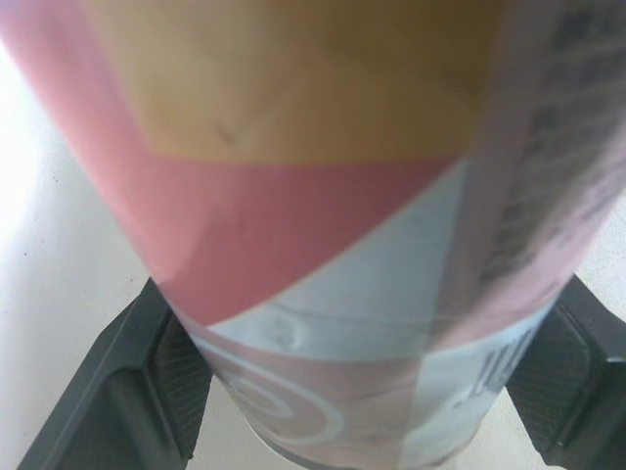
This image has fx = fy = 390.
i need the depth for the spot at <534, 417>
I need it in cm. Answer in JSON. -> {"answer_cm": 6.8}
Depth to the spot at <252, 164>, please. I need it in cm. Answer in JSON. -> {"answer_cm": 4.4}
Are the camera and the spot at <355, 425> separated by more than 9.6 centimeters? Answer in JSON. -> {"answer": false}
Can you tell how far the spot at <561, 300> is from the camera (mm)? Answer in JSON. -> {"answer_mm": 64}
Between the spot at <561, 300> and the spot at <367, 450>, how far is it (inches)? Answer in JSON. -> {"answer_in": 1.6}
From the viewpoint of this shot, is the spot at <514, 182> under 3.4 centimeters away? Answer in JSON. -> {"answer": false}
